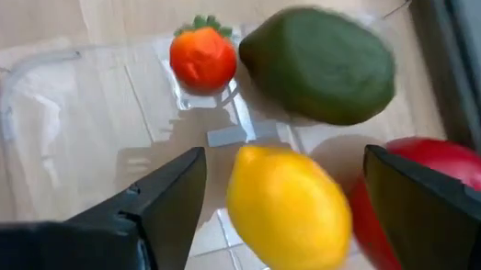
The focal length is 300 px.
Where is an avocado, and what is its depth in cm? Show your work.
Pixel: (320, 62)
Edges: (261, 24), (384, 109)
Span in pixels = sqrt((384 - 261)^2 + (109 - 24)^2) = 150 px
Physical span ≈ 6.8 cm
Depth = focal length * physical span / span in pixels = 300 * 6.8 / 150 = 13.6 cm
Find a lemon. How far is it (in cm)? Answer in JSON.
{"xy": [289, 209], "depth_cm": 11.2}
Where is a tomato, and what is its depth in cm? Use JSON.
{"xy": [463, 167], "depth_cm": 11.5}
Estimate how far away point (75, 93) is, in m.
0.16
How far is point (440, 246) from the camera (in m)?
0.07
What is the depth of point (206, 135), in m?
0.17
